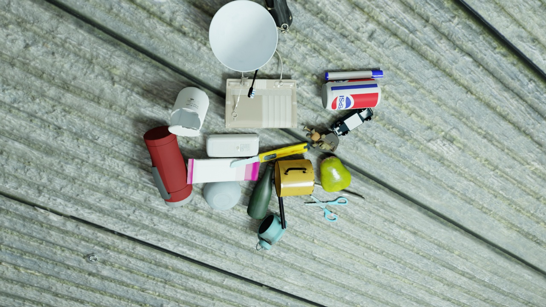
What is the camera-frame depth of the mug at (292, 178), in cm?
104.1
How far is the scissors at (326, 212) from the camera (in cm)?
117.1
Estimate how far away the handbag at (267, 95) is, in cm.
93.9
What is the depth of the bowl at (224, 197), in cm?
108.9
